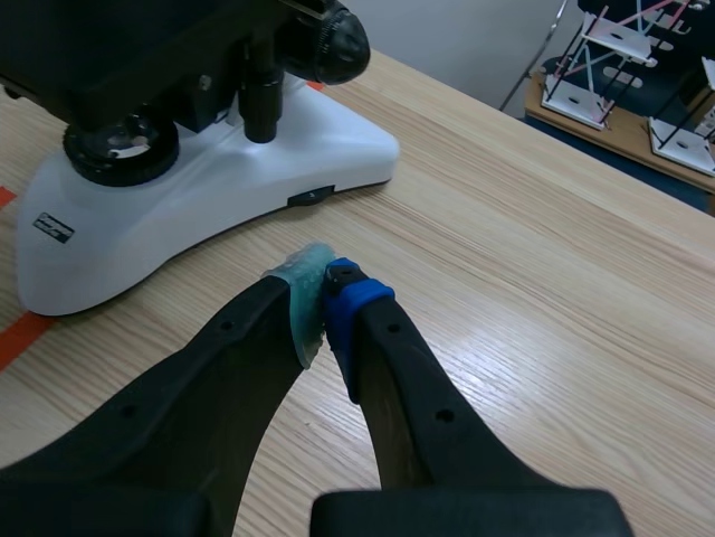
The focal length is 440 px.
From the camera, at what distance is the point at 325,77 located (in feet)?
0.959

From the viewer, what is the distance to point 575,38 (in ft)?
3.418

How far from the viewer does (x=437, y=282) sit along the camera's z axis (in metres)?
0.357

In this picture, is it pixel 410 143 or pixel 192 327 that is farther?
pixel 410 143

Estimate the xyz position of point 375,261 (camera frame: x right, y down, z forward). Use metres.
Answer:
(0.009, -0.004, 0.356)

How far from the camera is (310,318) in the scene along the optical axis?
11.8cm

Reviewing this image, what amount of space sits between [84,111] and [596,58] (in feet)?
4.027

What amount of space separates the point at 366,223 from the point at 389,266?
0.046 meters

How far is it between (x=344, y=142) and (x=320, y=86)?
15.1 cm

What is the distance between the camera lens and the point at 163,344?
286 mm

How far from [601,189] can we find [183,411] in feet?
1.626

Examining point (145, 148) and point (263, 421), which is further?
point (145, 148)

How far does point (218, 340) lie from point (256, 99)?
0.701 feet

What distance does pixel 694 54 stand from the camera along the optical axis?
3.305 ft

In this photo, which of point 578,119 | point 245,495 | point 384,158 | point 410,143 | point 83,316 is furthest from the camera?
point 578,119

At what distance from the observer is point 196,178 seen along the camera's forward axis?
0.931ft

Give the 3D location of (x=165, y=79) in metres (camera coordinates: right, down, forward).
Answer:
(-0.079, -0.074, 0.173)

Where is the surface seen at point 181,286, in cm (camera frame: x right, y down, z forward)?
(-13.0, 1.5, 31.0)

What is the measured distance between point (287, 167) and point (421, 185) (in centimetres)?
14.3

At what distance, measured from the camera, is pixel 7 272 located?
290 millimetres

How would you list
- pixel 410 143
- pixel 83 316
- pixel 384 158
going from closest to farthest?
pixel 83 316, pixel 384 158, pixel 410 143

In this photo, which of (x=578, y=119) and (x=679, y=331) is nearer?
(x=679, y=331)

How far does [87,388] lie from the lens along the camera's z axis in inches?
10.31
